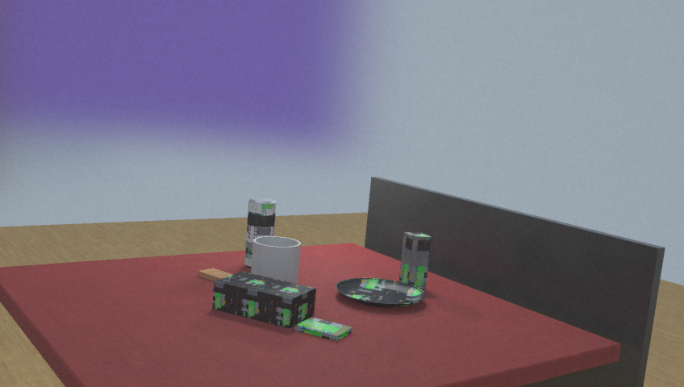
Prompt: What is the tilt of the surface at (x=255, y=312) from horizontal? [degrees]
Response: 90

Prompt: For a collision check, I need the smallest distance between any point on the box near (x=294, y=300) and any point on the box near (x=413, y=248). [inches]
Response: 10.4

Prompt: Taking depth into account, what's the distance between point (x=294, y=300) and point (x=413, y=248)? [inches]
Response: 13.3

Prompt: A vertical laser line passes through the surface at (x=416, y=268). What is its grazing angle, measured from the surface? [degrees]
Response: 0

